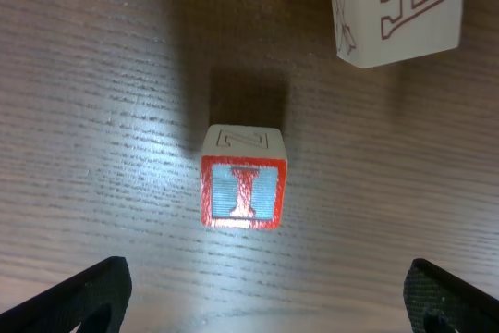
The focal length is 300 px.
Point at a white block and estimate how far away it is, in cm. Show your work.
Position in the image: (240, 141)
Endpoints: (205, 139), (283, 143)
Span in the image = sqrt((283 - 205)**2 + (143 - 139)**2) = 78 px
True span ~ 2.9 cm
Distance = focal length * true span / span in the image = 300 * 2.9 / 78 = 11.2 cm
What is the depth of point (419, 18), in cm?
8.3
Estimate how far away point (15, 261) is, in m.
0.153
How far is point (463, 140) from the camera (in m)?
0.135
